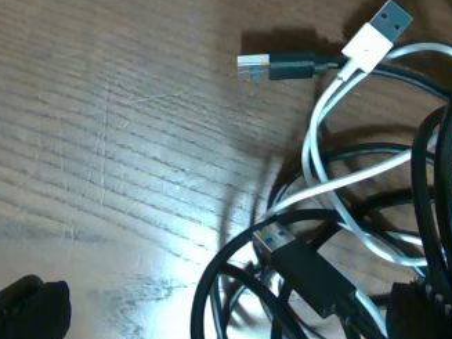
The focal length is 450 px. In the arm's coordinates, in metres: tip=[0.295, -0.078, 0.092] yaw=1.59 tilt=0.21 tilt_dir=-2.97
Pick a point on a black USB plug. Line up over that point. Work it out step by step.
Black USB plug: at (299, 263)
Spot straight below the gripper: (236, 164)
Error right in the image ≈ 0.023 m
Error up in the image ≈ -0.018 m
Image right, in the arm's axes = (cos(yaw), sin(yaw)) = (cos(1.59), sin(1.59)) = (-0.019, 1.000)
Image up, in the arm's axes = (-sin(yaw), cos(yaw)) = (-1.000, -0.019)
Move = error right × image right + error up × image up = 0.023 × (-0.019, 1.000) + (-0.018) × (-1.000, -0.019) = (0.018, 0.023) m
New position = tip + move = (0.295, -0.078) + (0.018, 0.023) = (0.313, -0.055) m
Distance to move = √(0.018² + 0.023²) = 0.029 m
Already lined up (within 0.02 m)? 0.029 ≥ 0.02, so no
